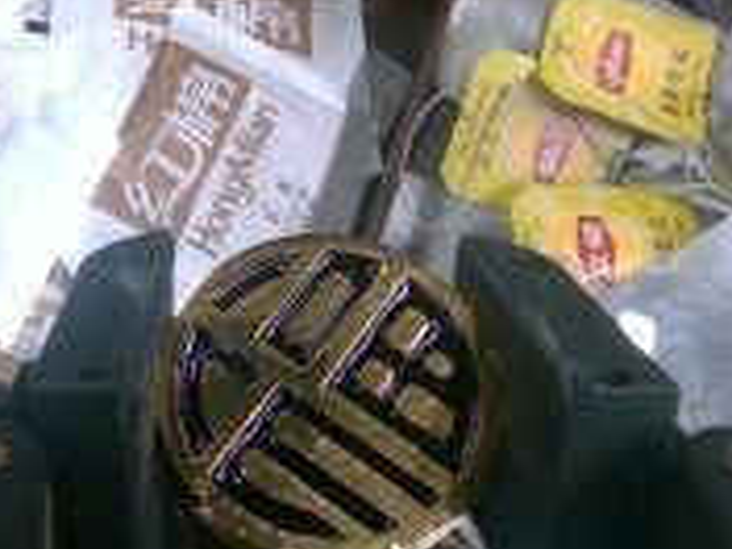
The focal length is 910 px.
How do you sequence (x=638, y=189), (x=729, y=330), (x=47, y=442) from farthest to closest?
(x=638, y=189) → (x=729, y=330) → (x=47, y=442)

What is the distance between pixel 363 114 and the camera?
0.19m

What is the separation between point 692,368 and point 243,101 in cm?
9.1

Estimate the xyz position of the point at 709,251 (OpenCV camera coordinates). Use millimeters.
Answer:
(53, -4, 151)

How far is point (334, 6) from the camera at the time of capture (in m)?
0.20

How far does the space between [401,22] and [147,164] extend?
77mm

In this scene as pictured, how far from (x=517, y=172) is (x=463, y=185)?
0.01 m

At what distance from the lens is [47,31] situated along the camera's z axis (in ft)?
0.56

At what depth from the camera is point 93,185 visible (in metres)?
0.15

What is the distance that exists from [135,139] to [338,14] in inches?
2.55

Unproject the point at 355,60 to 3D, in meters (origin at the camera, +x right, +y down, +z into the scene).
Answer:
(-0.003, -0.046, 0.196)

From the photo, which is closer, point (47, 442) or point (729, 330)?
point (47, 442)

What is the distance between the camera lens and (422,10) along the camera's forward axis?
20.2 cm

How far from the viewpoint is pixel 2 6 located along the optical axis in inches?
6.77

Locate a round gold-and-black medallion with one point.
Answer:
(330, 405)

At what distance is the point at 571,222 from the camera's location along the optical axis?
0.536 ft

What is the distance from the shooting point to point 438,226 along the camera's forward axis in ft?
0.58

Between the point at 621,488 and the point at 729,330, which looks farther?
the point at 729,330
